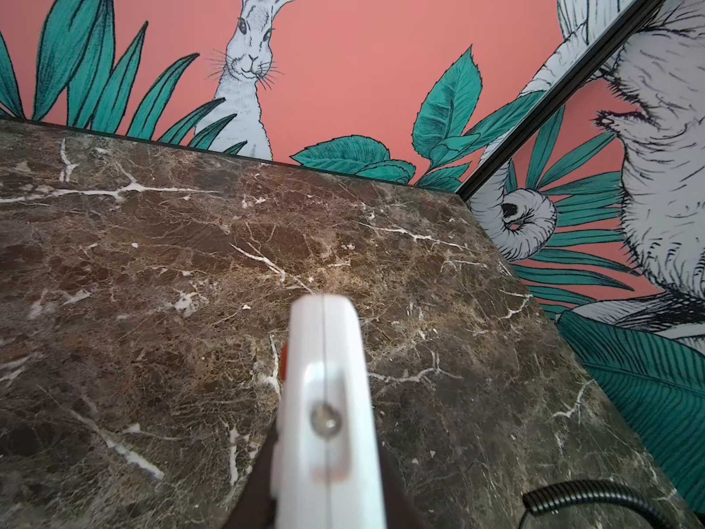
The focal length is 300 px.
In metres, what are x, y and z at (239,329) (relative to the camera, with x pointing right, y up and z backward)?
(-0.124, -0.065, -0.312)

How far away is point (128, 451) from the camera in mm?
213

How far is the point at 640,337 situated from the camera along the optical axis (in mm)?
641

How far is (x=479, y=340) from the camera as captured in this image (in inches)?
20.52

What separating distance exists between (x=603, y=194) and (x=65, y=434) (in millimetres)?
905

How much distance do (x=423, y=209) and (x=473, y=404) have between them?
1.286 feet

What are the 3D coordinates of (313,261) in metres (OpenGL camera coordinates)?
(-0.060, 0.004, -0.424)

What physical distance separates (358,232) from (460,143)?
40.1 cm

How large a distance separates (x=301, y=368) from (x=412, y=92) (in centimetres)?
60.9

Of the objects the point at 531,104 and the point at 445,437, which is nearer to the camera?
the point at 445,437

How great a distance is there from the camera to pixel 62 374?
0.214 meters

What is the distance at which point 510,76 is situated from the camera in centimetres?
64.7

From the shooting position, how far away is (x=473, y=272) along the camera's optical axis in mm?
640

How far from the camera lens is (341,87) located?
1.636 ft

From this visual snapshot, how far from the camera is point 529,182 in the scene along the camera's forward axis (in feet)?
2.563

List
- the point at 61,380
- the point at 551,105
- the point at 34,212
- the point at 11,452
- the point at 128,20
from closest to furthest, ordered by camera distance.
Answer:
the point at 11,452 → the point at 61,380 → the point at 34,212 → the point at 128,20 → the point at 551,105

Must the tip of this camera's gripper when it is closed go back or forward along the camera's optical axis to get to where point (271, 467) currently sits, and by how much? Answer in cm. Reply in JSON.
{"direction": "back", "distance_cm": 3.2}

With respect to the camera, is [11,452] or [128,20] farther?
[128,20]

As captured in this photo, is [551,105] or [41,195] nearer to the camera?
[41,195]

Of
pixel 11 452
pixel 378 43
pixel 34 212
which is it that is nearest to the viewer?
pixel 11 452

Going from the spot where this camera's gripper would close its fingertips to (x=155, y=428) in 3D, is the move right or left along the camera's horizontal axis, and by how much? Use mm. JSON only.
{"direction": "left", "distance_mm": 150}

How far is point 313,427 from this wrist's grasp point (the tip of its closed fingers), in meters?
0.034

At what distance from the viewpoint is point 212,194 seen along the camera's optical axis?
0.395 meters

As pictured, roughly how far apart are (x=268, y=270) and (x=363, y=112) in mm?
352

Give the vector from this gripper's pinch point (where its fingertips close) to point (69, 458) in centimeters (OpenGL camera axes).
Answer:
(-19.1, -8.2, -9.9)

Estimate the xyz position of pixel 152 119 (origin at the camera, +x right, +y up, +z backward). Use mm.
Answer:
(-294, 199, -399)

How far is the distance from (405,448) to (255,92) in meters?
0.494
